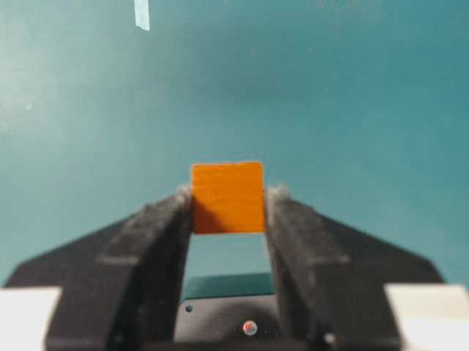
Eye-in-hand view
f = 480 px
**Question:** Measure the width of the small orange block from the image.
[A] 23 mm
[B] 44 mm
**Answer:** A

